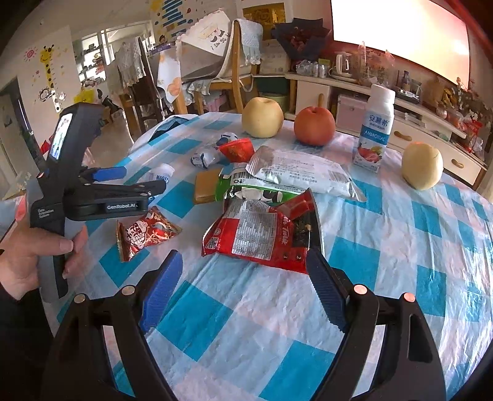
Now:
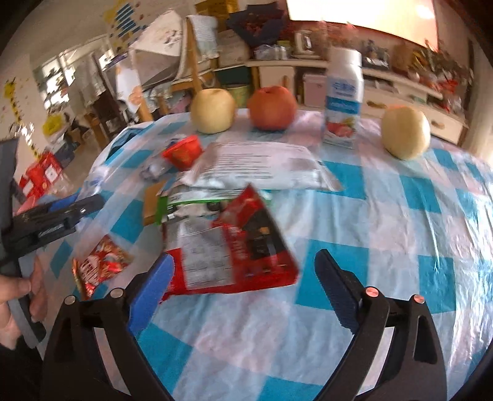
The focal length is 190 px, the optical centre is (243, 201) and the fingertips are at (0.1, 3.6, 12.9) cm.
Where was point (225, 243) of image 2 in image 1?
[275, 227]
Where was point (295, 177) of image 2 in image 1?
[333, 184]
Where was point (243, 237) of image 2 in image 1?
[289, 227]
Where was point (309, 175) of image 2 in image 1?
[343, 186]
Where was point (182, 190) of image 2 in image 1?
[244, 176]
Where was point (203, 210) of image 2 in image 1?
[260, 196]
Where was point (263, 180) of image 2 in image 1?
[309, 182]
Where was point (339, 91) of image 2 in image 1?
[373, 122]
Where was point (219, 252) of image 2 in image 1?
[267, 232]
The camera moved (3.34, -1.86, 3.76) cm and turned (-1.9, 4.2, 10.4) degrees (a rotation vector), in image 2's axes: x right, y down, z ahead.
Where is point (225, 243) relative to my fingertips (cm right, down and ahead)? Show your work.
In image 1: (275, 227)
Lens distortion: small
Corrected for the turn = (275, 227) rotated by (1.9, -4.2, -10.4) degrees = (264, 216)
Shift in x = 264 - 225 = 39 px
Pixels from centre = 264 - 243 = 21 px
Depth = (focal length * move right - pixels from centre * move ahead) / shift = (190 * 3.34 - 21 * 3.76) / 39 = (634.6 - 78.96) / 39 = 555.64 / 39 = 14.2 cm
Right of the camera = (x - centre x) * depth / focal length = (225 - 243) * 14.2 / 190 = -1.3 cm
Down from the camera = (y - centre y) * depth / focal length = (243 - 201) * 14.2 / 190 = 3.1 cm
Offset = (right, down, depth) - fingertips = (-1.3, 3.1, 14.2) - (0.1, 3.6, 12.9) = (-1.4, -0.5, 1.3) cm
Between the fingers? maybe
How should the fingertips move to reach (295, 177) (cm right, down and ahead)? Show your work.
In image 1: (333, 184)
Lens distortion: too large to triangulate
Estimated depth ~ 15.9 cm
Right of the camera ~ 4.5 cm
Down from the camera ~ -2.1 cm
Offset = (right, down, depth) - fingertips = (4.5, -2.1, 15.9) - (0.1, 3.6, 12.9) = (4.4, -5.7, 3.0) cm
Between the fingers? no
